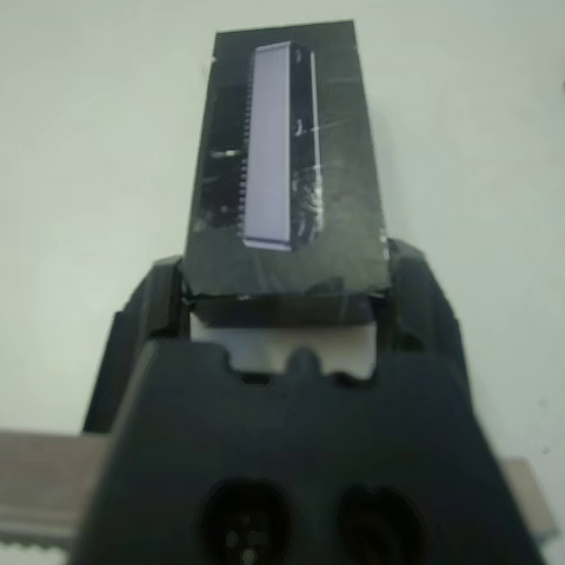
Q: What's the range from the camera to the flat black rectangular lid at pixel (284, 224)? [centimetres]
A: 9 centimetres
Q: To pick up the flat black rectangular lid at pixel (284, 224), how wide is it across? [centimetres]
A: 5 centimetres
